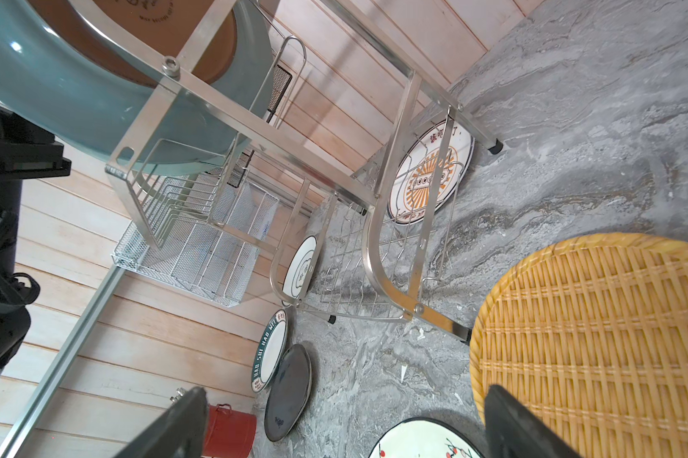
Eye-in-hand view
### Would rotating the camera to the right push the yellow woven plate at (622, 335) further from the centre of view?
No

### Facing the lens head-on, would the grey-blue plate at (86, 104) be off to your right or left?
Right

